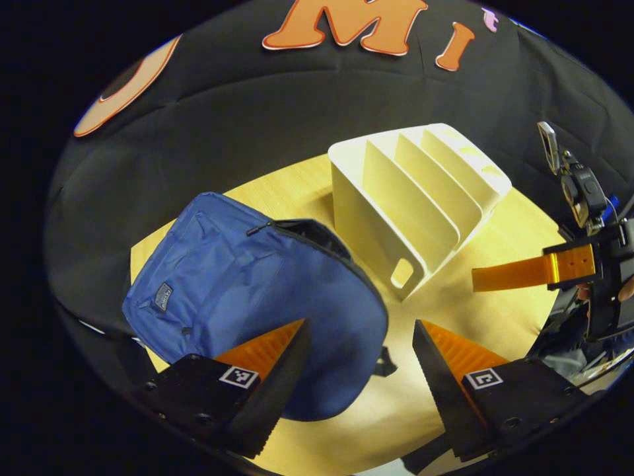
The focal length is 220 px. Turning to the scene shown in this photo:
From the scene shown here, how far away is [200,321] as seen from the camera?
0.824 feet

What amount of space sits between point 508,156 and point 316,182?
106.9cm

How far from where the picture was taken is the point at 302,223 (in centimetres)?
31.6

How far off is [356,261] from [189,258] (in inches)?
12.16

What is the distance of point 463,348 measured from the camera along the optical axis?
0.256ft

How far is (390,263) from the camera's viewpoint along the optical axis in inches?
11.92

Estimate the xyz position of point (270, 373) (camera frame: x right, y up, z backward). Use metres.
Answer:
(-0.024, -0.067, -0.074)

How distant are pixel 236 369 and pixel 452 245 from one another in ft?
1.063

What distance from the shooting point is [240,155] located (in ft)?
1.470

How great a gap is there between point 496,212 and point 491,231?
11.1 centimetres

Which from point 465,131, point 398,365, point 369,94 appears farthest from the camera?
point 465,131

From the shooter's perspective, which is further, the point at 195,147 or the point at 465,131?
the point at 465,131

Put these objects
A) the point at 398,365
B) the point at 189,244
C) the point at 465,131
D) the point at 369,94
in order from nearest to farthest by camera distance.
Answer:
1. the point at 398,365
2. the point at 189,244
3. the point at 369,94
4. the point at 465,131

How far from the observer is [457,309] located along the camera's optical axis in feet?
1.007

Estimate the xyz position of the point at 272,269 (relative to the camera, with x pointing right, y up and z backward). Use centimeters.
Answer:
(-6.6, -5.1, -29.9)

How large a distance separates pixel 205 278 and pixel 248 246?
0.093 metres

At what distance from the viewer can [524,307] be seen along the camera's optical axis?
0.893ft

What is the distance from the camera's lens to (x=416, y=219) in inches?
12.74

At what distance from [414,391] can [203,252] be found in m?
0.429

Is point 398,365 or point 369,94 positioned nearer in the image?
point 398,365

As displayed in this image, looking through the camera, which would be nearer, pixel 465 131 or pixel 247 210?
pixel 247 210

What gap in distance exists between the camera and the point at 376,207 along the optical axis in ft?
0.859

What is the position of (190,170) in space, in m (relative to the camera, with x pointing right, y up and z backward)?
(-0.299, 0.170, -0.401)
